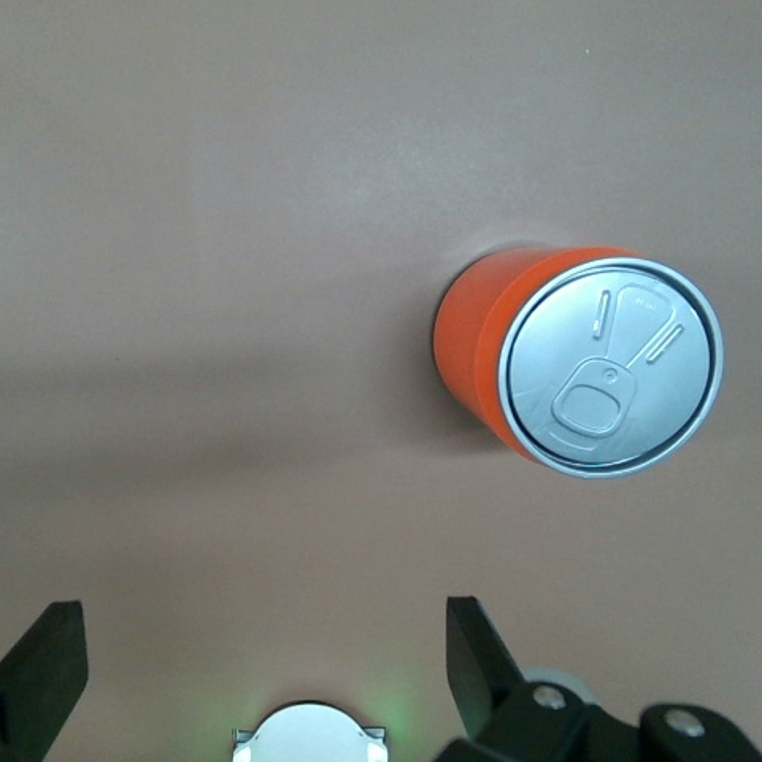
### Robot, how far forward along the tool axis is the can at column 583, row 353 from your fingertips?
292 millimeters

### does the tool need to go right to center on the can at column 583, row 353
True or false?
true

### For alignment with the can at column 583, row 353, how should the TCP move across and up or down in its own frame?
217 millimeters to the right, 48 millimeters up

